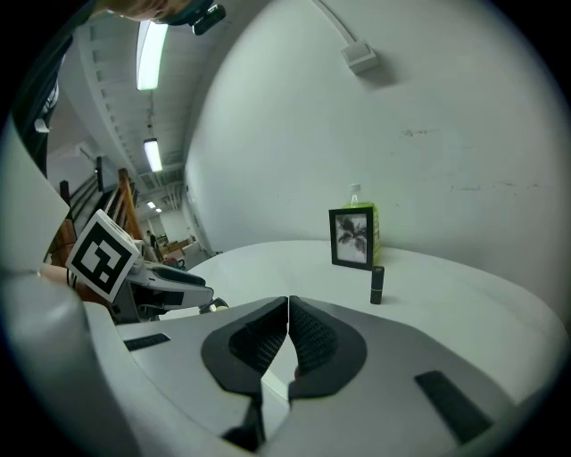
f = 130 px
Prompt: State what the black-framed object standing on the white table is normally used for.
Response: It is normally used for displaying a picture or photo.

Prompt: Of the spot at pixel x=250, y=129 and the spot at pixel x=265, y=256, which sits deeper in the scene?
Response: the spot at pixel x=250, y=129

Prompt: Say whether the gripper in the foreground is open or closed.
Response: The gripper is closed, with its black fingertips touching.

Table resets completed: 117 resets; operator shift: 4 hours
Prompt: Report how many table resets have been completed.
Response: 117 table resets have been completed.

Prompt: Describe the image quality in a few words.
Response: Wide-angle fisheye view with dark corners.

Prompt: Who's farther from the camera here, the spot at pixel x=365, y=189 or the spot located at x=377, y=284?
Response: the spot at pixel x=365, y=189

